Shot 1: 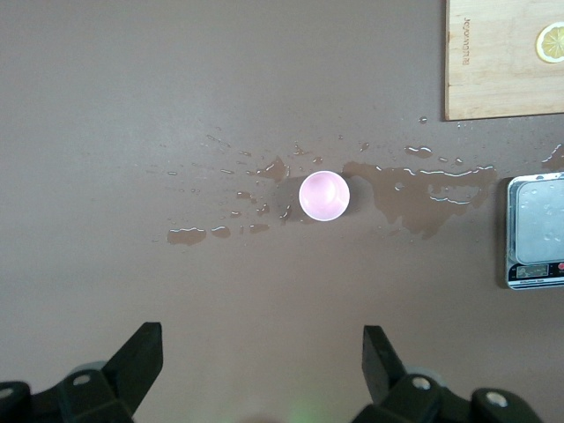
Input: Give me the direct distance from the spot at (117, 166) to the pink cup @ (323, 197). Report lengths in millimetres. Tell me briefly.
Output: Close to 368 mm.
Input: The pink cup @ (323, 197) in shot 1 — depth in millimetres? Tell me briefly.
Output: Its depth is about 574 mm.
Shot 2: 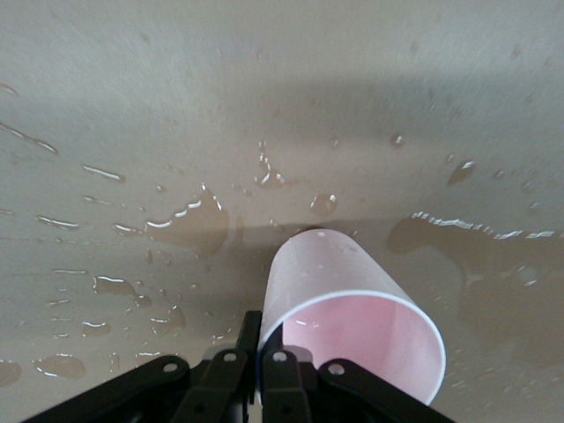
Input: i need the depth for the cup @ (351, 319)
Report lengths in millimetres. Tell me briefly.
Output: Estimated at 205 mm.
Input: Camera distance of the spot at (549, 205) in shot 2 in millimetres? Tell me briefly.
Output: It's roughly 212 mm from the lens.
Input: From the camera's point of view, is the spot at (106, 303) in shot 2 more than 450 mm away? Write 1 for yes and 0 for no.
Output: 0
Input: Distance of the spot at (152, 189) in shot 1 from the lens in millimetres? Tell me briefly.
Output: Roughly 611 mm from the viewpoint.
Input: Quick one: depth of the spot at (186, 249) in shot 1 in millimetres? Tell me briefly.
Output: I'd estimate 630 mm.
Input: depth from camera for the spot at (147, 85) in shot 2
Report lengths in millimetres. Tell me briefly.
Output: Approximately 179 mm.
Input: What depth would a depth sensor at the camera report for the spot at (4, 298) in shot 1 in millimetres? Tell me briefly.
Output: Estimated at 657 mm.
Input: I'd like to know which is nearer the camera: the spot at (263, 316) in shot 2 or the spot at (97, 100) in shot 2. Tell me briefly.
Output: The spot at (263, 316) in shot 2 is nearer the lens.
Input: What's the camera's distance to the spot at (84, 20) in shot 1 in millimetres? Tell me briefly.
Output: Around 560 mm.
